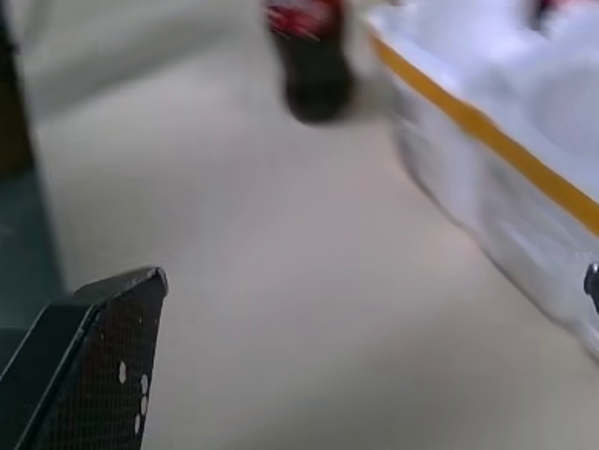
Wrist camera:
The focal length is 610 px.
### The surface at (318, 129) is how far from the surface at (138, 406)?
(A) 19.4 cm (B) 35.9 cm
B

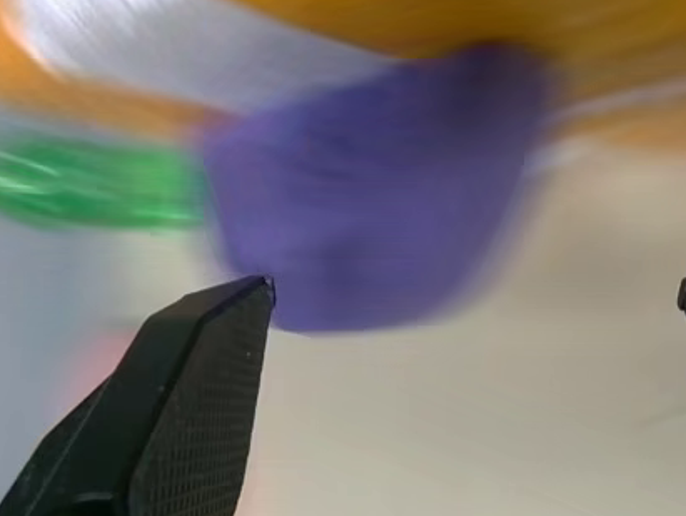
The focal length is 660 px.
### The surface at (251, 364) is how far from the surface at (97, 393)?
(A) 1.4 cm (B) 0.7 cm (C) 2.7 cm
C

